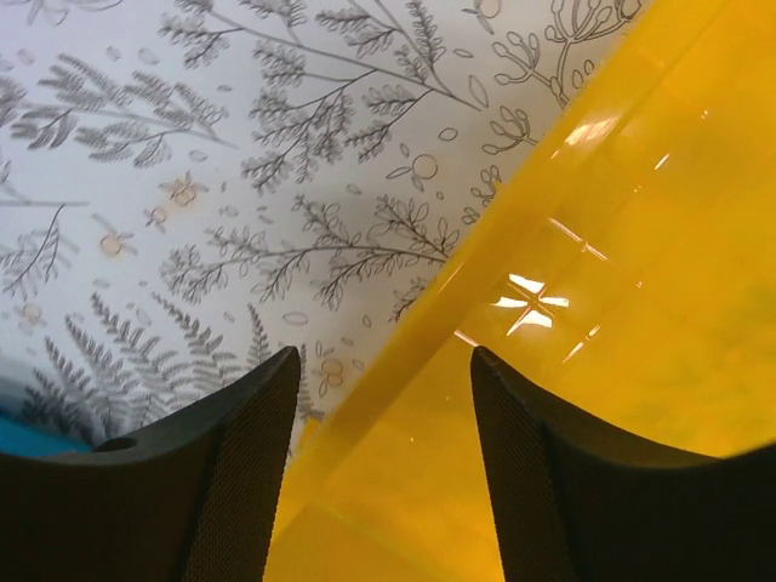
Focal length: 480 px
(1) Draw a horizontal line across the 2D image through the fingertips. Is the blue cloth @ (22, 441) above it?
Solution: No.
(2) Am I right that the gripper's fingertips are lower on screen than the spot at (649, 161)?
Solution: Yes.
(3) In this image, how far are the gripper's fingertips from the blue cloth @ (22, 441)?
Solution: About 6.8 in.
